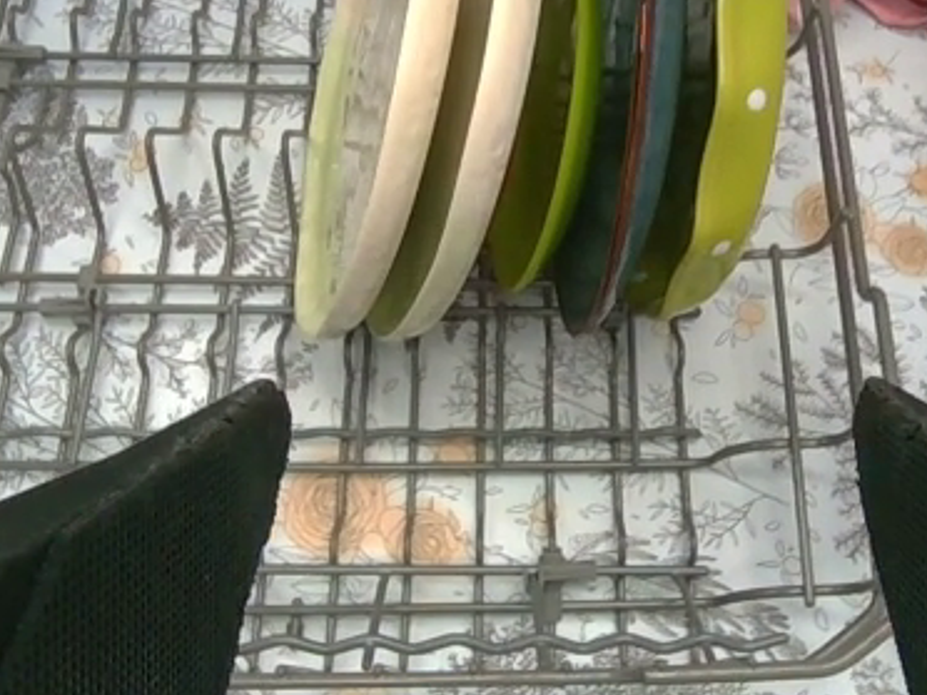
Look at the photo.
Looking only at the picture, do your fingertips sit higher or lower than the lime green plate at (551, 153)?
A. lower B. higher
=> A.
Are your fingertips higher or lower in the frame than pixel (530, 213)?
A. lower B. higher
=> A.
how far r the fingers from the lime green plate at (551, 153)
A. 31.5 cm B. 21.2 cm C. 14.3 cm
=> B.
